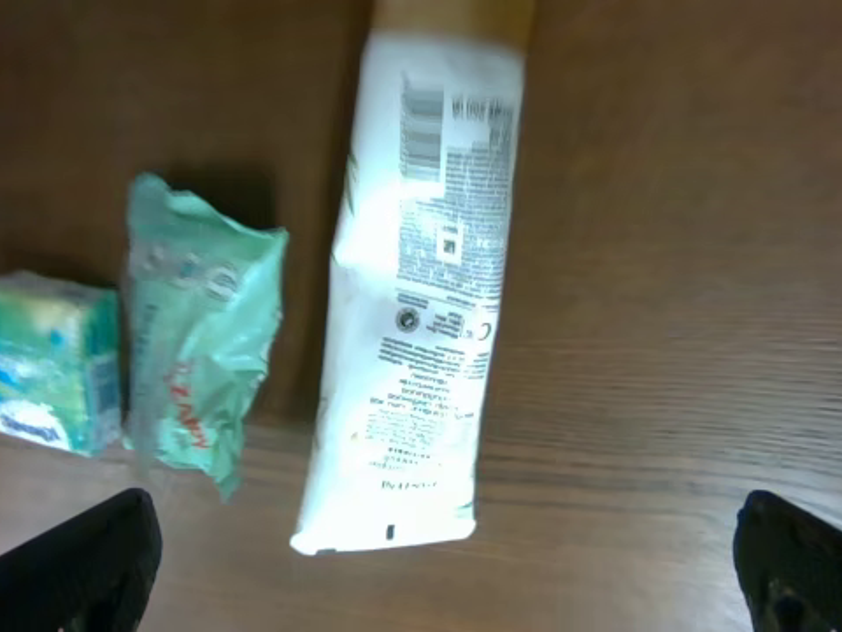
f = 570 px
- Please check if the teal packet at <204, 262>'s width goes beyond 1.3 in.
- Yes
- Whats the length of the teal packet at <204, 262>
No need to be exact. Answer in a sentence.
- I'd guess 4 in.
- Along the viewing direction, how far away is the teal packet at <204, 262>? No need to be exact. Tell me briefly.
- Looks like 8 in.
